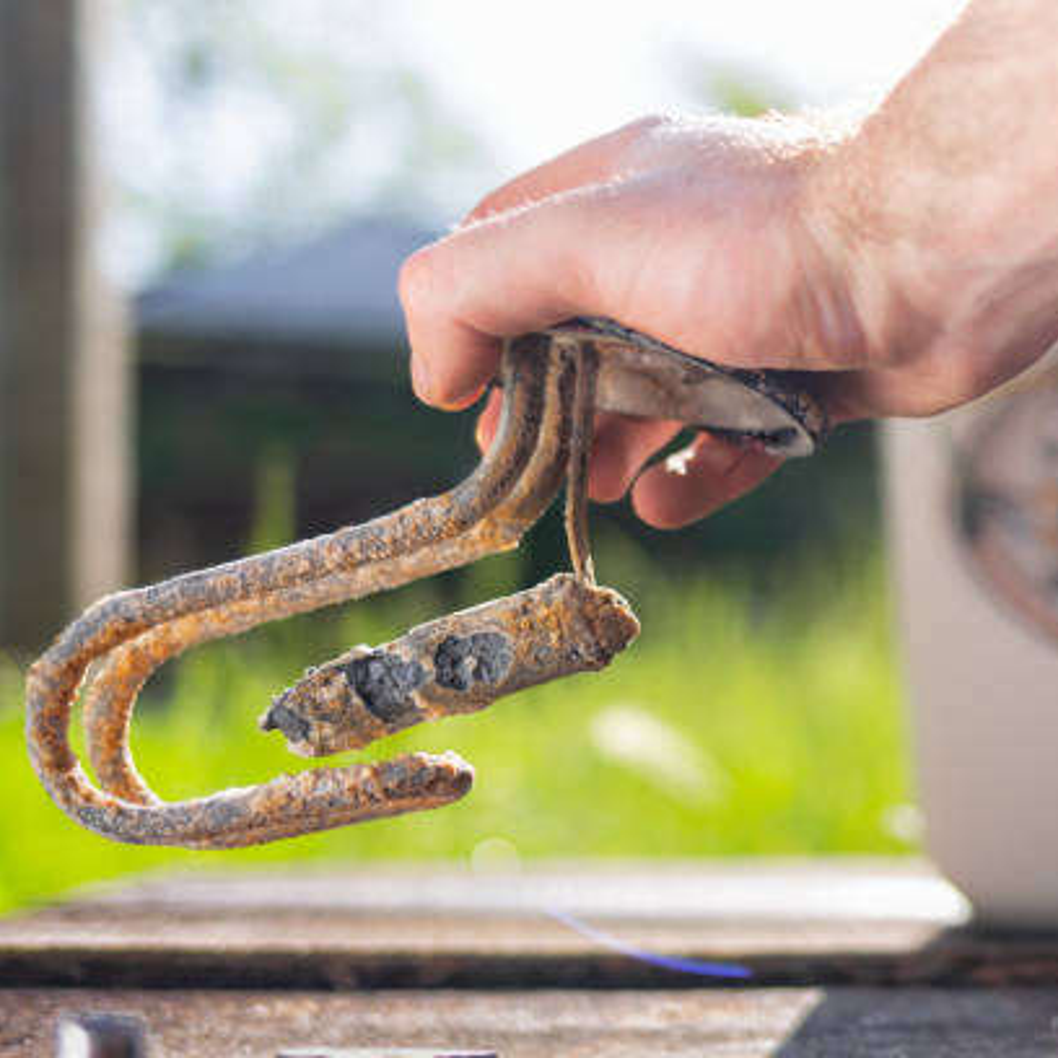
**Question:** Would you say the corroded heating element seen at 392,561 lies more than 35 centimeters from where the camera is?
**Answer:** yes

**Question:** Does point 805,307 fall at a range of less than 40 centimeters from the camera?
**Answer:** no

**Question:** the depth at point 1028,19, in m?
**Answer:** 0.478 meters

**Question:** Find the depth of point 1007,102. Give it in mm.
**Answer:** 477 millimeters

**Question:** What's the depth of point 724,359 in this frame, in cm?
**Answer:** 51.0 centimeters

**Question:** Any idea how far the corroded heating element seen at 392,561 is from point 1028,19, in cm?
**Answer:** 17.6 centimeters

